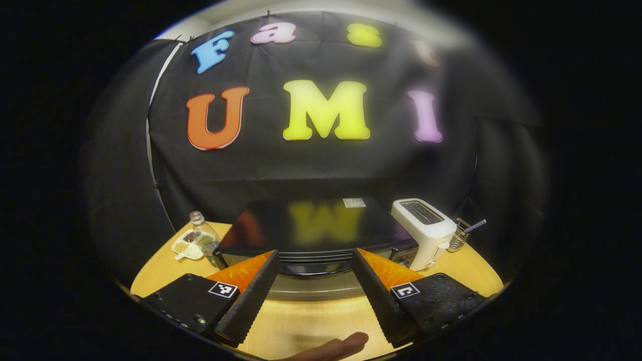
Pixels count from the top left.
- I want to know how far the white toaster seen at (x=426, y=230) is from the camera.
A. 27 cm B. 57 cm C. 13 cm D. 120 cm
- A. 27 cm
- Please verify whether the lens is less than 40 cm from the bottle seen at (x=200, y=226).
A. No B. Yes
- B. Yes
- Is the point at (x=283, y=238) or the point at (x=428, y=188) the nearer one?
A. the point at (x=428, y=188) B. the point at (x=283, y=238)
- B. the point at (x=283, y=238)
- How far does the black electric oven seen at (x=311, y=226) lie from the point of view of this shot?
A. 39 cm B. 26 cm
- B. 26 cm
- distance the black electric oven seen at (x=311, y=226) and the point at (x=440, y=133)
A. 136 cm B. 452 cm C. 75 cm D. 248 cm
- C. 75 cm
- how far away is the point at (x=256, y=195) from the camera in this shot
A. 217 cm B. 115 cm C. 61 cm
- C. 61 cm
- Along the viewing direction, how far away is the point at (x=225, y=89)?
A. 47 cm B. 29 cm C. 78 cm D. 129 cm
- A. 47 cm
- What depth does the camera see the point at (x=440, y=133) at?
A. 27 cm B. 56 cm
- B. 56 cm
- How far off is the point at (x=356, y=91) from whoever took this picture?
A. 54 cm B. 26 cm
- A. 54 cm
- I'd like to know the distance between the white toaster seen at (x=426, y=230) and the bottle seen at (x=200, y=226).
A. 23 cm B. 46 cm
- B. 46 cm
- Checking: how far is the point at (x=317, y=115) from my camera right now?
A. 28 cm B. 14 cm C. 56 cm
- C. 56 cm
